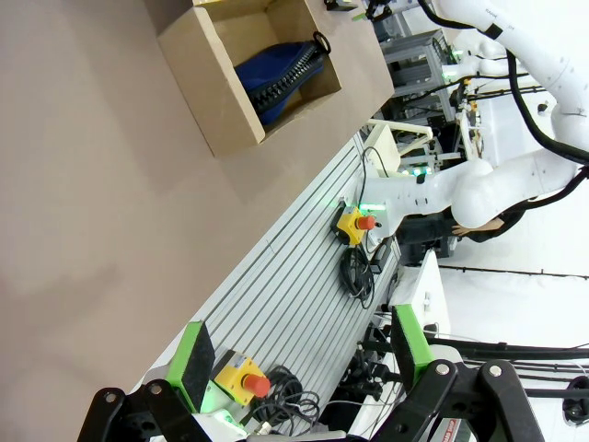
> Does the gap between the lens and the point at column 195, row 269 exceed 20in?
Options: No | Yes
No
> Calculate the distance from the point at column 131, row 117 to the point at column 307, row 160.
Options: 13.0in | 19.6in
13.0in
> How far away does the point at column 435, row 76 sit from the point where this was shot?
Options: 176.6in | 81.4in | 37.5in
81.4in
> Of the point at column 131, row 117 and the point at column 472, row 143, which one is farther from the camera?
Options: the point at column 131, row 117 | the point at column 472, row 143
the point at column 472, row 143
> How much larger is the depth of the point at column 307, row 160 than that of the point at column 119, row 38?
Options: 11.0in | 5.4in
11.0in
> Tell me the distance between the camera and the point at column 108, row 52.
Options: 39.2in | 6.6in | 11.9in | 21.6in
11.9in
